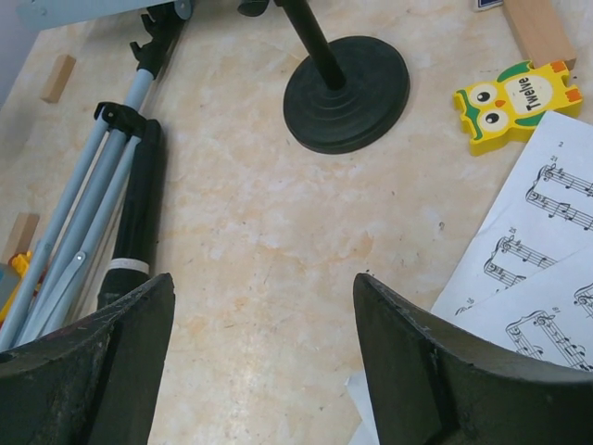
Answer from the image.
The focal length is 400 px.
[request] In image coordinates where y increases downward, which object has the bigger y value: the yellow owl block seen at (516, 102) or the sheet-music pages seen at (587, 254)?
[reply] The sheet-music pages.
[request] If the yellow owl block seen at (516, 102) tows the black microphone seen at (133, 213) behind it, which way is the pair heading in the image, right or left?
[reply] Right.
[request] Turned upside down, would this picture show the sheet-music pages seen at (587, 254) on the gripper's right?
[reply] No.
[request] Leaving out the nearer of the sheet-music pages seen at (587, 254) and the black microphone seen at (133, 213) to the camera, is the black microphone seen at (133, 213) the one left?
[reply] Yes.
[request] Which arrow key, left or right, moves a cursor on this image from the black microphone seen at (133, 213) toward the sheet-music pages seen at (587, 254)?
[reply] Right.
[request] Does the black microphone seen at (133, 213) fall short of being as close to the camera as the sheet-music pages seen at (587, 254)?
[reply] Yes.
